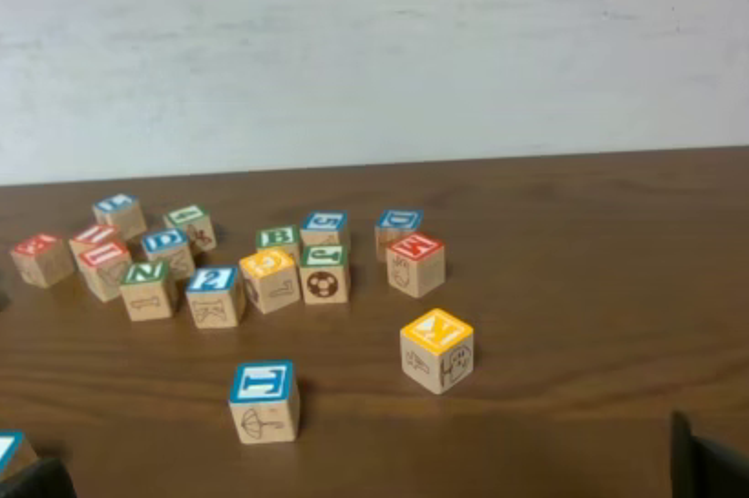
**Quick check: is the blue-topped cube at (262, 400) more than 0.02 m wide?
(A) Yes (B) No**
(A)

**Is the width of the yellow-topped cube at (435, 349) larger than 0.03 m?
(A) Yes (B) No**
(A)

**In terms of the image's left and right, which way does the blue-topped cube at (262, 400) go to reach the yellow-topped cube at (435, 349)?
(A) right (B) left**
(A)

